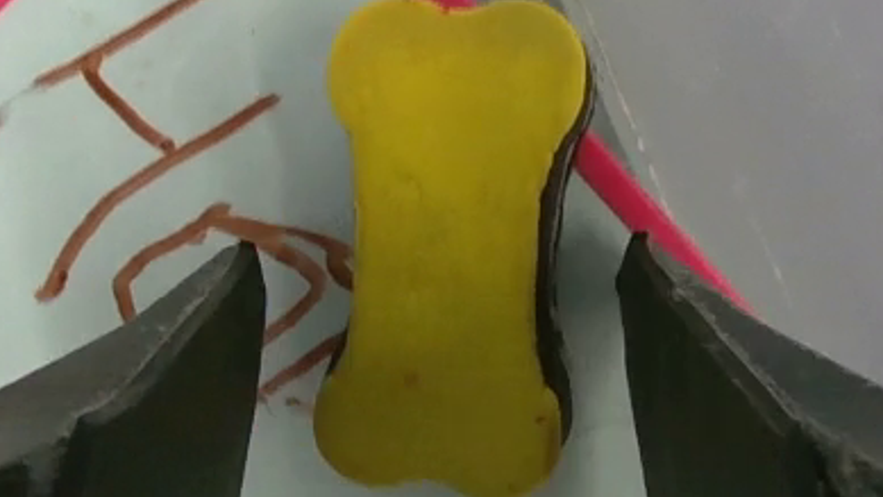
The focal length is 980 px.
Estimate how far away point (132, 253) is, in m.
0.157
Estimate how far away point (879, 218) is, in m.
0.379
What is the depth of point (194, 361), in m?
0.105
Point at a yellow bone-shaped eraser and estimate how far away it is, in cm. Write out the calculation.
Location: (455, 82)
Opposite edges: (444, 483), (462, 9)
Size in the image = sqrt((462 - 444)^2 + (483 - 9)^2) = 474 px
True size: about 6.4 cm
Depth = focal length * true size / size in the image = 980 * 6.4 / 474 = 13.2 cm
